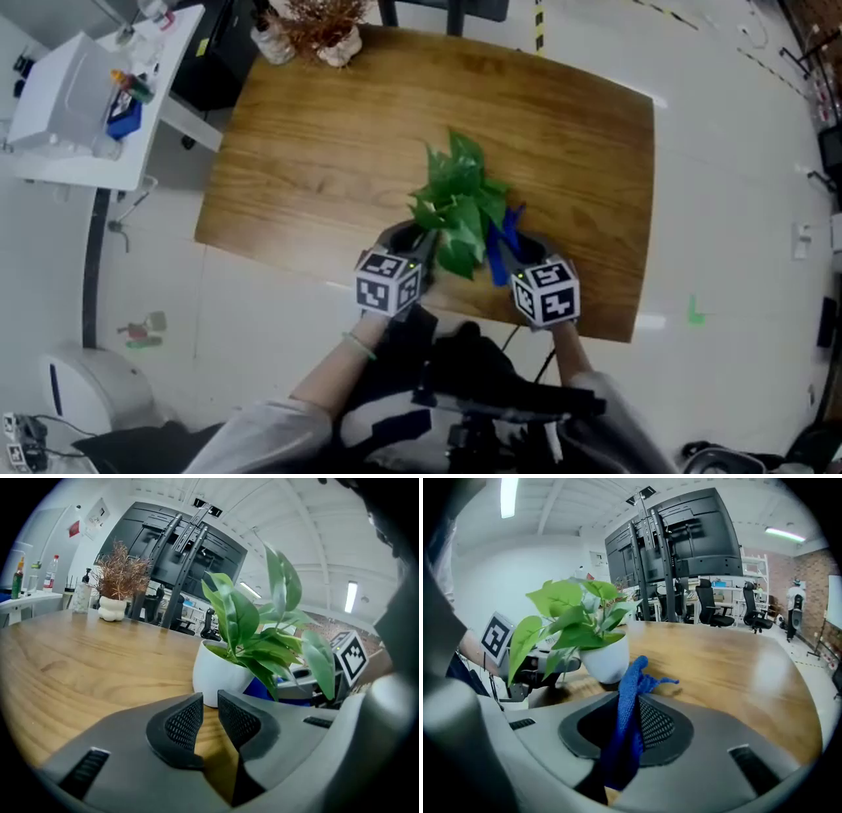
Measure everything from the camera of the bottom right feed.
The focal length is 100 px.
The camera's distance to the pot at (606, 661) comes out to 15.5 cm.
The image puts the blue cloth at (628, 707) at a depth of 9.0 cm.
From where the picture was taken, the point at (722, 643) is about 22.4 cm away.
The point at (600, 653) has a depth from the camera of 14.9 cm.
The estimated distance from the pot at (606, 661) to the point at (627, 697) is 7.6 cm.
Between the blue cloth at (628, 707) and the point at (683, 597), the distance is 171.6 cm.
